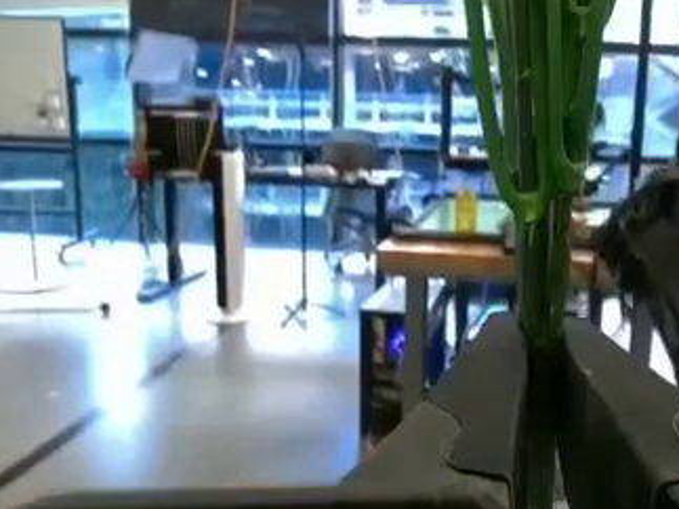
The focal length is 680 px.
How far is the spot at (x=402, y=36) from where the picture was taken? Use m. 4.513 m
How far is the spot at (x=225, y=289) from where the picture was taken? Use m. 3.678 m
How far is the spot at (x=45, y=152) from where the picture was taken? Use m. 4.766 m
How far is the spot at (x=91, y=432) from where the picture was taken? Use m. 2.553 m
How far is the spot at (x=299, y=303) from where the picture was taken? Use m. 3.865 m
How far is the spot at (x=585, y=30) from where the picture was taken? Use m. 0.081 m
